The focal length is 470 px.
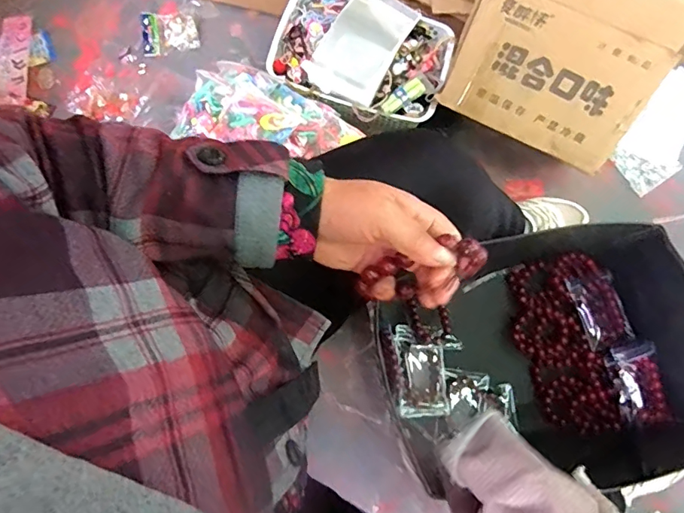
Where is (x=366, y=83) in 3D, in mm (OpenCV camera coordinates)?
(37, -279, 745)

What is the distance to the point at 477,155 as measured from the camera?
0.90m

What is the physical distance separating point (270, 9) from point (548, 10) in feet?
1.65

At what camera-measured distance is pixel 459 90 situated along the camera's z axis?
2.416ft

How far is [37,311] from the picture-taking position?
196 millimetres

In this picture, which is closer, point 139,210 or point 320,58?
point 139,210

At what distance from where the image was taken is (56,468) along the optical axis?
165mm

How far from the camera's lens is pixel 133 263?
0.25 metres

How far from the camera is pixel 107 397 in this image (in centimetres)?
20.0

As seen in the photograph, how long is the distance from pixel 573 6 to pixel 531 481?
2.138ft

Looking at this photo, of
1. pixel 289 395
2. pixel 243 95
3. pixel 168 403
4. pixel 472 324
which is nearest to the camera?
pixel 168 403

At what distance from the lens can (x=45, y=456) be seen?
0.16 m

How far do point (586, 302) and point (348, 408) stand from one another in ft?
1.41

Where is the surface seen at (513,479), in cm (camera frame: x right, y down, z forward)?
(10.6, 13.8, 31.1)

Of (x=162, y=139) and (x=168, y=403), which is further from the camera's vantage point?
(x=162, y=139)

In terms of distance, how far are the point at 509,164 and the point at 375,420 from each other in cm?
52.3

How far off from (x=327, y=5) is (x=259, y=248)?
0.64m

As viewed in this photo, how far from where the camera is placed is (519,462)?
315 mm

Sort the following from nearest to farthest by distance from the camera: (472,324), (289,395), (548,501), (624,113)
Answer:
(548,501) → (289,395) → (624,113) → (472,324)

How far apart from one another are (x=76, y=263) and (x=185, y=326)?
0.07 m

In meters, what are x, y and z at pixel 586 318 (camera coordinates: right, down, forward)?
(0.392, 0.098, 0.801)

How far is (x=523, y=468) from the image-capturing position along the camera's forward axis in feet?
1.02

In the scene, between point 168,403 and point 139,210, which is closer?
point 168,403
